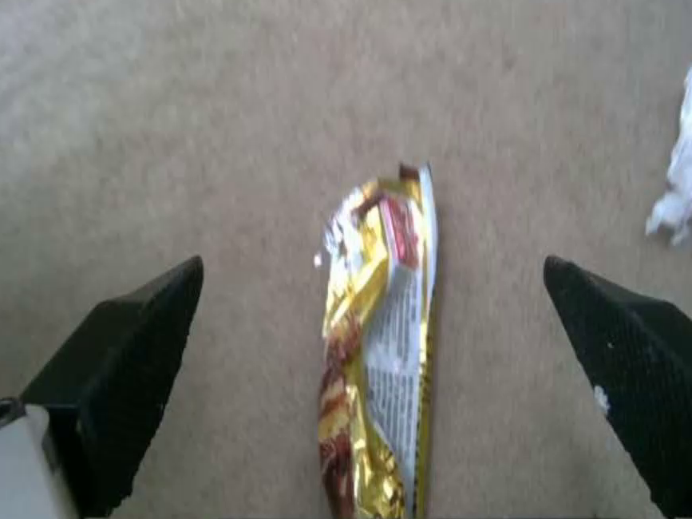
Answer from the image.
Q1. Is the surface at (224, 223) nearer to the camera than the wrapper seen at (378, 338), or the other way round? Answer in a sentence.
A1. In the comparison between the wrapper seen at (378, 338) and the surface at (224, 223), the closer to the camera is the wrapper seen at (378, 338).

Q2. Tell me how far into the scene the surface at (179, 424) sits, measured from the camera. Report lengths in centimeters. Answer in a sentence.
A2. Looking through the camera, the surface at (179, 424) is about 20.2 centimeters away.

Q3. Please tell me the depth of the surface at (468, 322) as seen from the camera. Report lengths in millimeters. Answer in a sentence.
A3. The camera sees the surface at (468, 322) at a depth of 220 millimeters.

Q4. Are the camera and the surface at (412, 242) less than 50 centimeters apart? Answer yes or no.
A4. Yes

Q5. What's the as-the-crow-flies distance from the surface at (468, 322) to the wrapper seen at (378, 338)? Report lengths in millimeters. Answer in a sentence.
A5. The real-world distance between the surface at (468, 322) and the wrapper seen at (378, 338) is approximately 56 millimeters.

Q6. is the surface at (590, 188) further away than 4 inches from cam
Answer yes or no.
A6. Yes

